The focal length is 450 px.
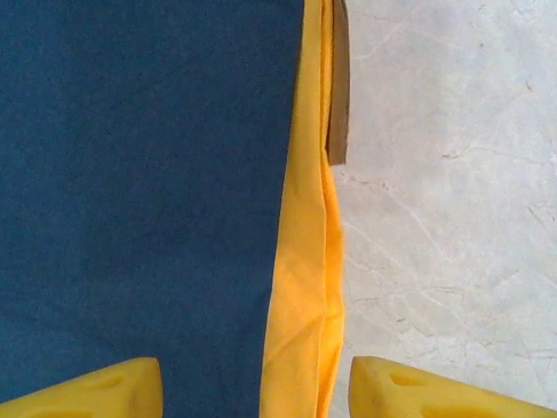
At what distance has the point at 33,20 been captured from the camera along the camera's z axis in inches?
4.07

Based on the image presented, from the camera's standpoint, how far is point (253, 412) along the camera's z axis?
0.120 meters

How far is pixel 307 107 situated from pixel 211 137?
25 millimetres

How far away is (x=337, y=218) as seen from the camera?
0.117m

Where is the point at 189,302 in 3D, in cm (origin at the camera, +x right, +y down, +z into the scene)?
(-2.3, 2.4, 11.6)

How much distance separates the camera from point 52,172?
10.8 centimetres

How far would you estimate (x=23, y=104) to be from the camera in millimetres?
105

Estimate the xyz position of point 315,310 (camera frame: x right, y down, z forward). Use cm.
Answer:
(1.0, 2.7, 12.0)

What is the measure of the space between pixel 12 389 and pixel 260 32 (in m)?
0.110

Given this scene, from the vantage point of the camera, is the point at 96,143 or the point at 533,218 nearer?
the point at 96,143

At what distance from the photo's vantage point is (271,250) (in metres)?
0.117

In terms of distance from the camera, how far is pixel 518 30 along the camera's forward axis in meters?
0.156

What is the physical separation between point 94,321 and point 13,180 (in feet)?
0.133

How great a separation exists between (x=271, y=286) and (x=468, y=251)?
0.078 m

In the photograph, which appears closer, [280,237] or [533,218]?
[280,237]

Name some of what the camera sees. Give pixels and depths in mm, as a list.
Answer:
- blue cloth (87, 164): 109 mm

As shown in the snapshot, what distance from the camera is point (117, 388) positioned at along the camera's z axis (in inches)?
2.90
